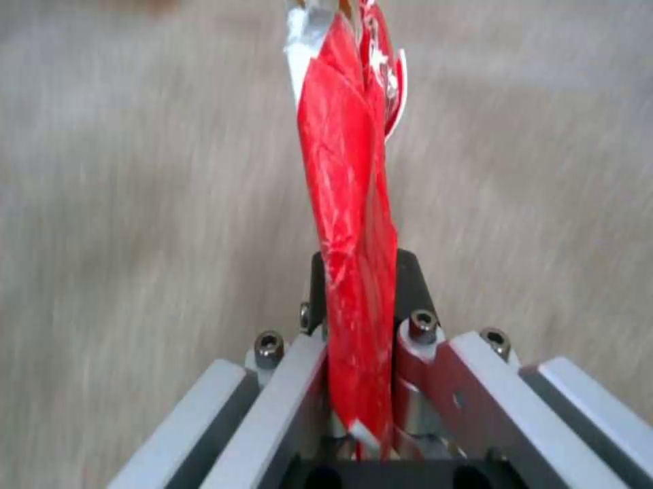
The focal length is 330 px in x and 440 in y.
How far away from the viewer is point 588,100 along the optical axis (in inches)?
13.69

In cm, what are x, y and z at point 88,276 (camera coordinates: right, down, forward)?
(-16.7, 1.6, 23.1)

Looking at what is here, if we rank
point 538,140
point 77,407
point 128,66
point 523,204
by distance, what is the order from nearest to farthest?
point 77,407, point 523,204, point 538,140, point 128,66

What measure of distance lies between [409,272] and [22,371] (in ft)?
0.752

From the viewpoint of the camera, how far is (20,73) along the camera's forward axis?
1.223 feet

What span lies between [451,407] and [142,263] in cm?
22.7

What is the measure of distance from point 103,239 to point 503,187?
0.321 m

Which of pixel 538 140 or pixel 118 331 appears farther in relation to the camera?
pixel 538 140

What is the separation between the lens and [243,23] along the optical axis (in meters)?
0.443

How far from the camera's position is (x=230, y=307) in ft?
0.717

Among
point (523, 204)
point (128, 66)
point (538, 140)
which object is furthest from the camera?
point (128, 66)

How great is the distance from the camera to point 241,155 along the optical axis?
0.299 m

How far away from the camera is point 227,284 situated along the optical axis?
8.97 inches

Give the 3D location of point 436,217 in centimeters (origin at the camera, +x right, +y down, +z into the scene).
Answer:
(8.7, -1.7, 26.1)

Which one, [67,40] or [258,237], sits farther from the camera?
[67,40]

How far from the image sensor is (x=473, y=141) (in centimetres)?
31.1

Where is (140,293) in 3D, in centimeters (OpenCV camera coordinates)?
(-12.7, 2.4, 22.4)

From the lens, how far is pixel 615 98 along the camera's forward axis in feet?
1.145

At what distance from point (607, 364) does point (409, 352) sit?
0.606 ft

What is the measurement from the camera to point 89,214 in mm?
262

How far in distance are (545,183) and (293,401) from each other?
0.969 feet

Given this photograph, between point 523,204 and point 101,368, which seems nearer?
point 101,368

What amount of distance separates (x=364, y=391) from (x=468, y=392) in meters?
0.024
